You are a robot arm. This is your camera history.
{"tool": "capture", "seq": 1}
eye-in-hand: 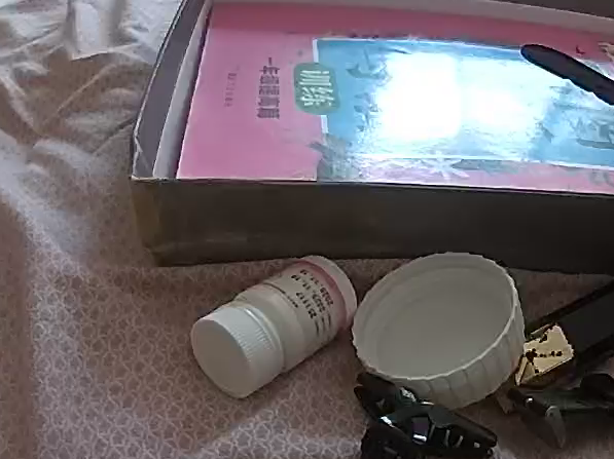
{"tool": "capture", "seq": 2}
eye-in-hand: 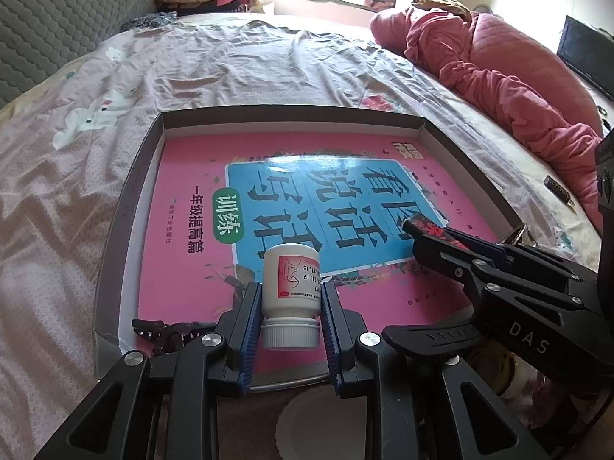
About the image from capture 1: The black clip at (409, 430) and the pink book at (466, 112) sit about 17.4cm from each other.
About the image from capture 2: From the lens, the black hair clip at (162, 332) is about 9.9cm away.
